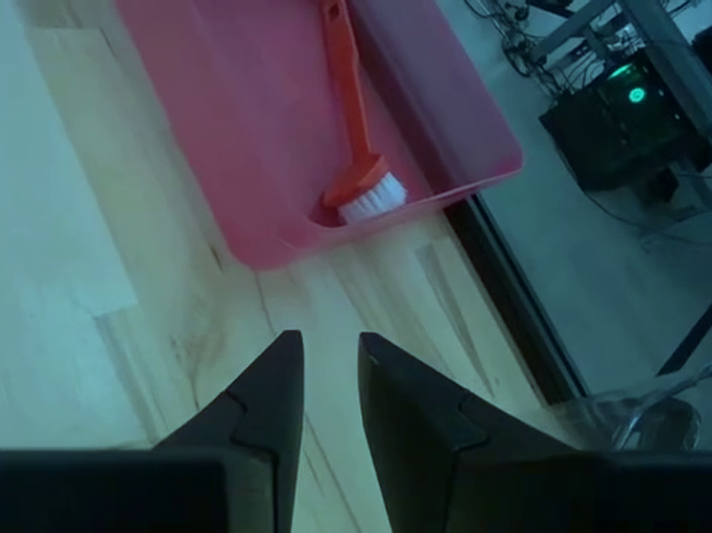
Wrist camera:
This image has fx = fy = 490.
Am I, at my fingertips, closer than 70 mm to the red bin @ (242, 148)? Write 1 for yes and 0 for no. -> 0
